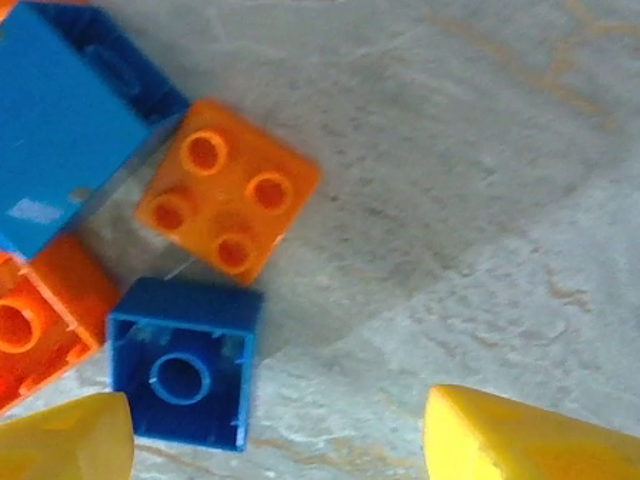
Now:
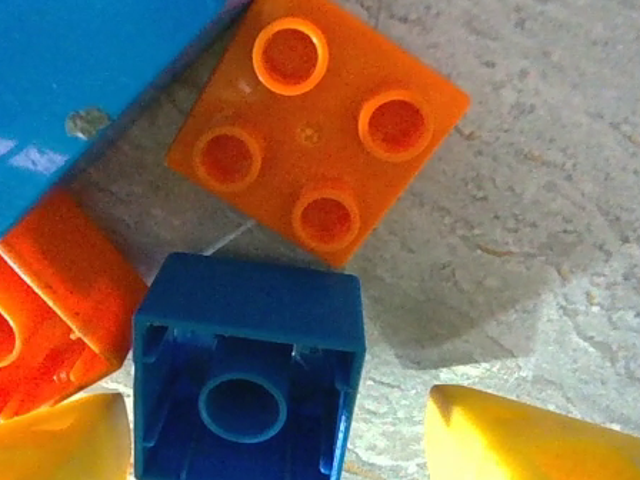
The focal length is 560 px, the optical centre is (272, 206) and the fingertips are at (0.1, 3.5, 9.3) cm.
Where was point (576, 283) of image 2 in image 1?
[418, 298]
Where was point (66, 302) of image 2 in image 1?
[67, 305]
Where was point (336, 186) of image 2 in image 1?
[238, 231]
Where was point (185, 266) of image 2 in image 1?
[147, 284]
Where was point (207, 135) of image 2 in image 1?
[157, 200]
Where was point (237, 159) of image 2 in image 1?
[176, 215]
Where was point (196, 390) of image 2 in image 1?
[149, 366]
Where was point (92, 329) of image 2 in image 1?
[82, 323]
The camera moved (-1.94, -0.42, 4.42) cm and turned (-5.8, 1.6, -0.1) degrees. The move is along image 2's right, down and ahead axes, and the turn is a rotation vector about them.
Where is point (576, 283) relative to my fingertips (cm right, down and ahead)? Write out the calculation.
Same point in image 1: (418, 298)
Lens distortion: small
Corrected for the turn = (418, 298) rotated by (5.8, -1.6, 0.1) degrees = (400, 240)
Shift in x = 400 - 576 = -176 px
Pixels from centre = 400 - 272 = 128 px
Depth = (focal length * move right - pixels from centre * move ahead) / shift = (560 * (-1.94) - 128 * 4.42) / (-176) = (-1086.4 - 565.76) / (-176) = -1652.16 / (-176) = 9.4 cm
Right of the camera = (x - centre x) * depth / focal length = (576 - 272) * 9.4 / 560 = 5.1 cm
Down from the camera = (y - centre y) * depth / focal length = (283 - 206) * 9.4 / 560 = 1.3 cm
Offset = (right, down, depth) - fingertips = (5.1, 1.3, 9.4) - (0.1, 3.5, 9.3) = (5.0, -2.2, 0.1) cm
Would the fingertips close on that exact spot? no
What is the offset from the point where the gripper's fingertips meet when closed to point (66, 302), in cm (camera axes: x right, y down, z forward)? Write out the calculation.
Same point in image 1: (67, 305)
Lens distortion: small
Corrected for the turn = (67, 305) rotated by (5.8, -1.6, 0.1) degrees = (52, 248)
Shift in y = 248 - 302 = -54 px
Pixels from centre = 248 - 206 = 42 px
Depth = (focal length * move down - pixels from centre * move ahead) / shift = (560 * (-0.42) - 42 * 4.42) / (-54) = (-235.2 - 185.64) / (-54) = -420.84 / (-54) = 7.8 cm
Right of the camera = (x - centre x) * depth / focal length = (66 - 272) * 7.8 / 560 = -2.9 cm
Down from the camera = (y - centre y) * depth / focal length = (302 - 206) * 7.8 / 560 = 1.3 cm
Offset = (right, down, depth) - fingertips = (-2.9, 1.3, 7.8) - (0.1, 3.5, 9.3) = (-3.0, -2.2, -1.5) cm
Would the fingertips close on that exact spot? no
